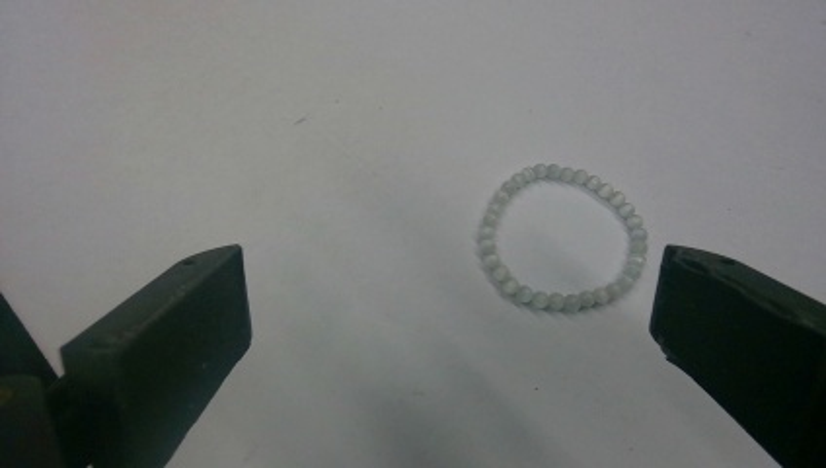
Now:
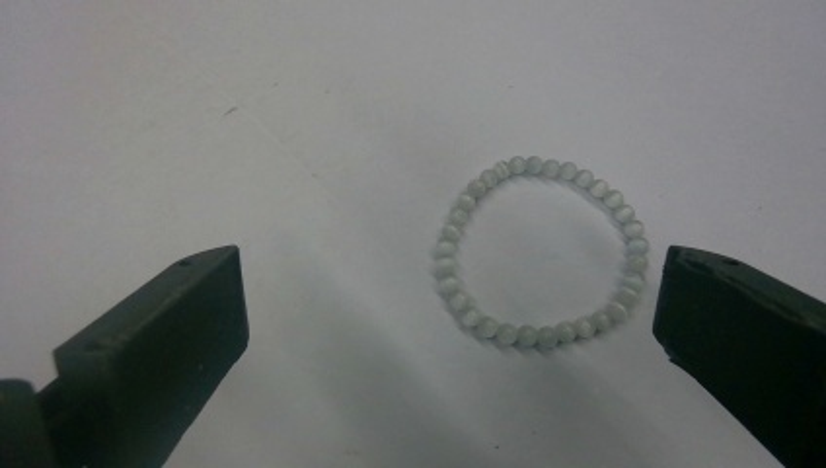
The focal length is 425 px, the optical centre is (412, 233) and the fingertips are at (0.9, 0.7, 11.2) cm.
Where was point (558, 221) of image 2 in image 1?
[574, 215]
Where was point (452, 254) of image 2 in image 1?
[492, 237]
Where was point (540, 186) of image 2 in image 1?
[558, 188]
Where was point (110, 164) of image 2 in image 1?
[198, 160]
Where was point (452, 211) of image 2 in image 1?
[490, 204]
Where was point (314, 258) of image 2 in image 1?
[377, 239]
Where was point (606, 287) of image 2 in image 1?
[616, 266]
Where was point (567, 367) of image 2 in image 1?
[588, 327]
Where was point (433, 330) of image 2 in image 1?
[479, 297]
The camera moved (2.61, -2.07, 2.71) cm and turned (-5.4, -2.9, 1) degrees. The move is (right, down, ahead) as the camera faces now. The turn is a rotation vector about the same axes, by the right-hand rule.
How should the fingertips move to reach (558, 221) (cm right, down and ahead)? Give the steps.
In image 1: (574, 215)
Lens distortion: small
With the camera's turn undone = (574, 215) rotated by (5.4, 2.9, -1) degrees = (600, 171)
Disparity in y = 171 − 221 = -50 px
Pixels from centre = 171 − 233 = -62 px
Depth = (focal length × move down − pixels from centre × move ahead) ÷ disparity = (425 × (-2.07) − (-62) × 2.71) ÷ (-50) = (-879.75 − (-168.02)) ÷ (-50) = -711.73 ÷ (-50) = 14.2 cm
Right of the camera = (x − centre x) × depth ÷ focal length = (558 − 412) × 14.2 ÷ 425 = 4.9 cm
Down from the camera = (y − centre y) × depth ÷ focal length = (221 − 233) × 14.2 ÷ 425 = -0.4 cm
Offset = (right, down, depth) − fingertips = (4.9, -0.4, 14.2) − (0.9, 0.7, 11.2) = (4.0, -1.1, 3.0) cm
Between the fingers? no
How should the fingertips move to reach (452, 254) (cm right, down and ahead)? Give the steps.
In image 1: (492, 237)
Lens distortion: small
With the camera's turn undone = (492, 237) rotated by (5.4, 2.9, -1) degrees = (515, 195)
Disparity in x = 515 − 452 = 63 px
Pixels from centre = 515 − 412 = 103 px
Depth = (focal length × move right − pixels from centre × move ahead) ÷ disparity = (425 × 2.61 − 103 × 2.71) ÷ 63 = (1109.25 − 279.13) ÷ 63 = 830.12 ÷ 63 = 13.2 cm
Right of the camera = (x − centre x) × depth ÷ focal length = (452 − 412) × 13.2 ÷ 425 = 1.2 cm
Down from the camera = (y − centre y) × depth ÷ focal length = (254 − 233) × 13.2 ÷ 425 = 0.7 cm
Offset = (right, down, depth) − fingertips = (1.2, 0.7, 13.2) − (0.9, 0.7, 11.2) = (0.3, 0.0, 2.0) cm
Between the fingers? no
